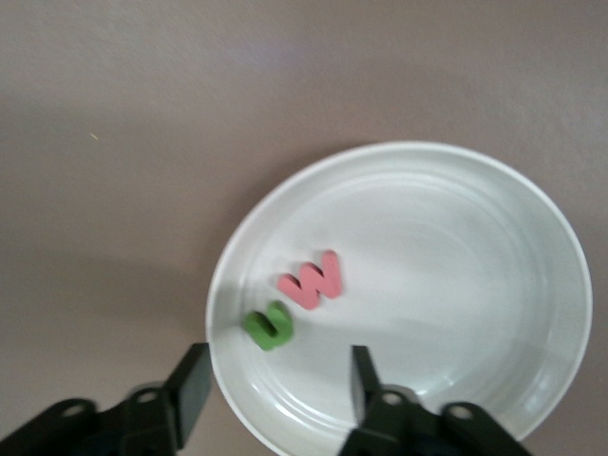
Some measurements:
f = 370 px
the spot at (x=188, y=382) z-depth: 0.127 m
depth to the spot at (x=386, y=211): 0.191 m
farther item, the spot at (x=470, y=143) vs the spot at (x=189, y=335): the spot at (x=189, y=335)
camera-to-spot at (x=557, y=371) distance: 0.199 m
dist the spot at (x=188, y=382) to the spot at (x=386, y=211): 0.122 m
camera range to the spot at (x=100, y=160): 0.192 m
the spot at (x=70, y=263) depth from viewpoint: 0.207 m
the spot at (x=70, y=263) / the spot at (x=470, y=143) distance: 0.229 m
